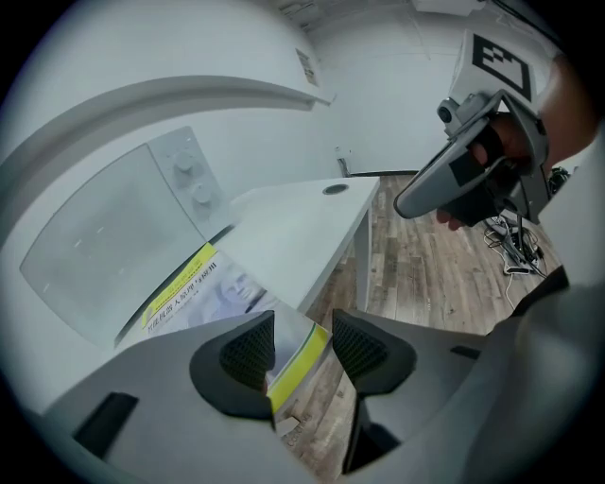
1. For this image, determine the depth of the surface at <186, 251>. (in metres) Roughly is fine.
0.25 metres
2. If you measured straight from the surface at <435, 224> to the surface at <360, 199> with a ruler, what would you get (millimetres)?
1431 millimetres
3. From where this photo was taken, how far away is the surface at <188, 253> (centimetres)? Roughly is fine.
25 centimetres
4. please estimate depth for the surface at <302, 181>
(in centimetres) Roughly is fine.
151 centimetres
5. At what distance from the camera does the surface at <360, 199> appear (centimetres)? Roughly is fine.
26 centimetres
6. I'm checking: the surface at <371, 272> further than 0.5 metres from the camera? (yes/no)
Yes
